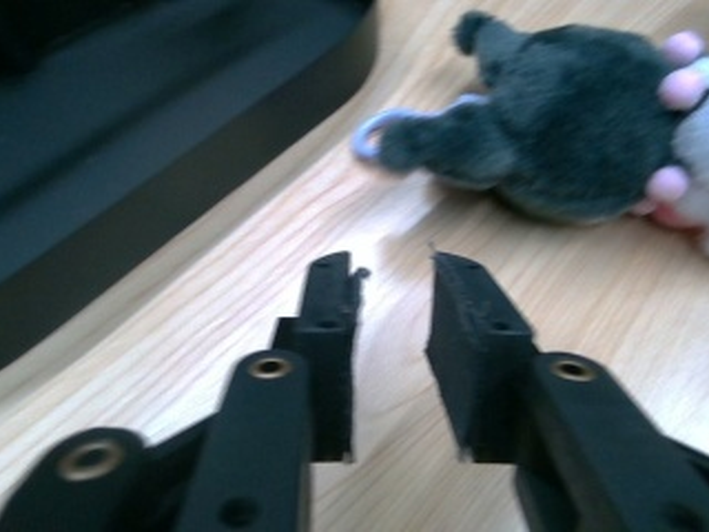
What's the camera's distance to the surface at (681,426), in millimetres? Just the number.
130
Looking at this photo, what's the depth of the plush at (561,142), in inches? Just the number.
5.8
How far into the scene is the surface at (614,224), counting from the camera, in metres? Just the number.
0.169
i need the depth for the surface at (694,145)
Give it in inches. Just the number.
5.5
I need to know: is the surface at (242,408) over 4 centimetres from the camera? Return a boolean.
True
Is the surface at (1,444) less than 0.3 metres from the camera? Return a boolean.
True
